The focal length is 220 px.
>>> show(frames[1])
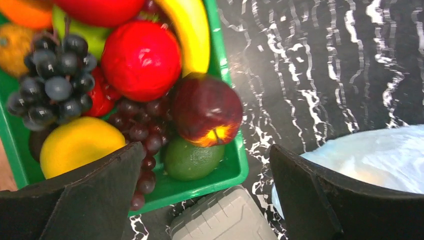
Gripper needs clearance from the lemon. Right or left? Right
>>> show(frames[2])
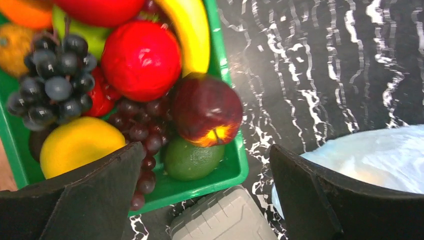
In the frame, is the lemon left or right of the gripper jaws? Left
